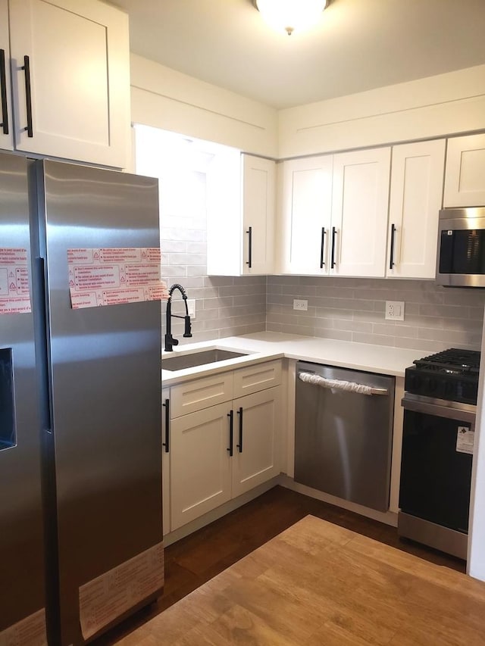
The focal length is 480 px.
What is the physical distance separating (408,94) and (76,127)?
5.87 feet

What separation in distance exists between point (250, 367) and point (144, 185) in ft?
4.21

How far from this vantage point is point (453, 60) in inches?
90.6

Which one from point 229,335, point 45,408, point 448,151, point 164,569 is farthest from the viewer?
point 229,335

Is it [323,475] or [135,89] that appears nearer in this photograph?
[135,89]

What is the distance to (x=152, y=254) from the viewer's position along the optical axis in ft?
6.03

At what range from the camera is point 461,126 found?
2443 mm

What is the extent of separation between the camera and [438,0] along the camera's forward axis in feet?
5.70

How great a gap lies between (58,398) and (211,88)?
6.29ft

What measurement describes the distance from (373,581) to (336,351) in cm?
200

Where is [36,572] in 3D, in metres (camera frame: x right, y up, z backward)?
(-0.68, -0.82, -1.59)

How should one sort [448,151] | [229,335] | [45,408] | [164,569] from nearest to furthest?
[45,408], [164,569], [448,151], [229,335]

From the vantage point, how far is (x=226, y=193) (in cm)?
304

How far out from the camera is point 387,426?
99.6 inches

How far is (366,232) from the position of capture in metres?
2.84

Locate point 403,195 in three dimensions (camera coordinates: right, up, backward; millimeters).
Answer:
(894, 707, -2684)

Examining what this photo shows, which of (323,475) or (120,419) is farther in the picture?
(323,475)

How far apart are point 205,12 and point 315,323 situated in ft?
6.88

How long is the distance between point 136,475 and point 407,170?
82.6 inches

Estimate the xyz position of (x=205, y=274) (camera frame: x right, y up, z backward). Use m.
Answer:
(-0.24, 0.32, -3.17)

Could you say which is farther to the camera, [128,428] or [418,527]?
[418,527]

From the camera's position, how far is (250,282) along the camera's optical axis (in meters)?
3.53

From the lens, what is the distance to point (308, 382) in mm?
2807
